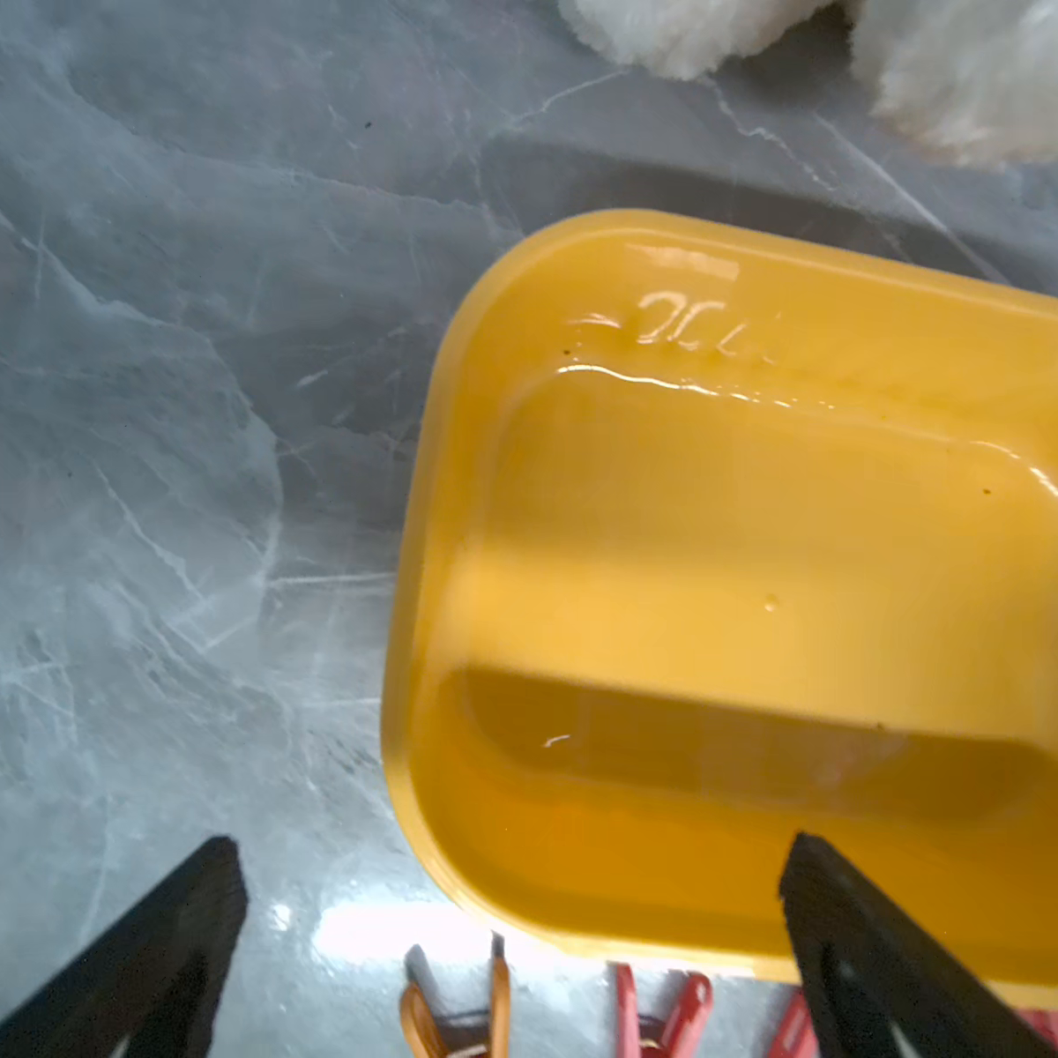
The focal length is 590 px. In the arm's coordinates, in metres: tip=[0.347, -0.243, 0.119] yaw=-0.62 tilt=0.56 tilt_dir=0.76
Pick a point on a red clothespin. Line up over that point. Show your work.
Red clothespin: at (686, 1023)
Going straight down, the gripper lands at: (490, 720)
Error right in the image ≈ 0.066 m
Error up in the image ≈ -0.096 m
Image right, in the arm's axes = (cos(yaw), sin(yaw)) = (cos(-0.62), sin(-0.62)) = (0.814, -0.581)
Image up, in the arm's axes = (-sin(yaw), cos(yaw)) = (0.581, 0.814)
Move = error right · image right + error up · image up = 0.066 · (0.814, -0.581) + (-0.096) · (0.581, 0.814) = (-0.002, -0.116) m
New position = tip + move = (0.347, -0.243) + (-0.002, -0.116) = (0.345, -0.359) m
Distance to move = √((-0.002)² + (-0.116)²) = 0.116 m
Already lined up (within 0.02 m)? 0.116 ≥ 0.02, so no
